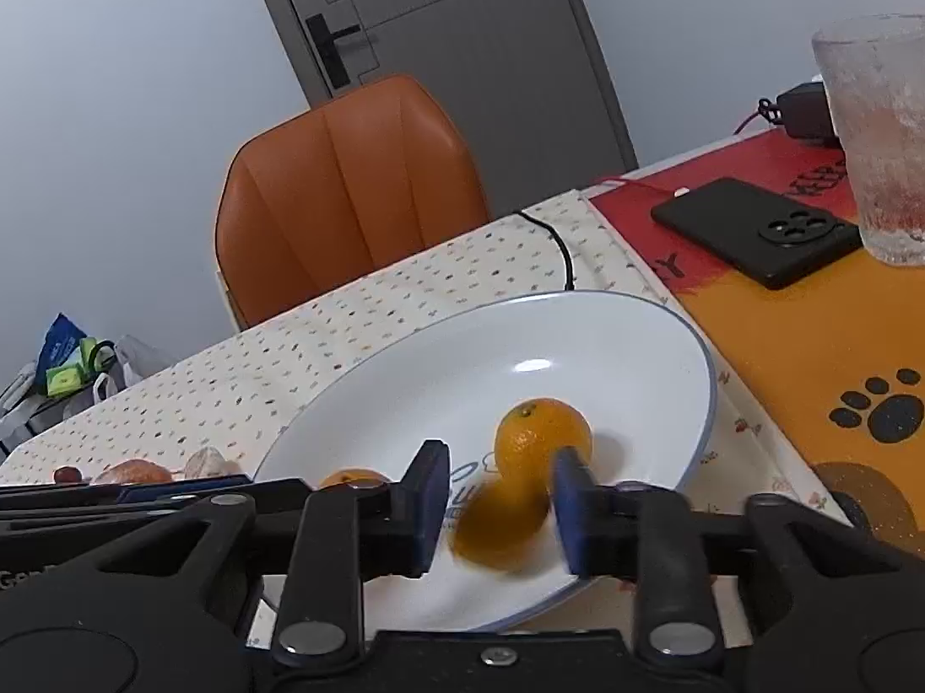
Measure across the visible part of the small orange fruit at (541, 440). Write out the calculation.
Actual size: about 3.9 cm
Opposite edges: (497, 470), (580, 415)
Size in the image = sqrt((580 - 497)^2 + (470 - 415)^2) = 100 px
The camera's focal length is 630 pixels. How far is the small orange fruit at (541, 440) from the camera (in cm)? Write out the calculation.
Depth = focal length * actual size / size in the image = 630 * 3.9 / 100 = 24.6 cm
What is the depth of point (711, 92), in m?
1.260
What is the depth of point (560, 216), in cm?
53.9
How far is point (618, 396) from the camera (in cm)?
27.2
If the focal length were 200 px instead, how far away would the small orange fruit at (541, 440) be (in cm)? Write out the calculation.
Depth = focal length * actual size / size in the image = 200 * 3.9 / 100 = 7.8 cm
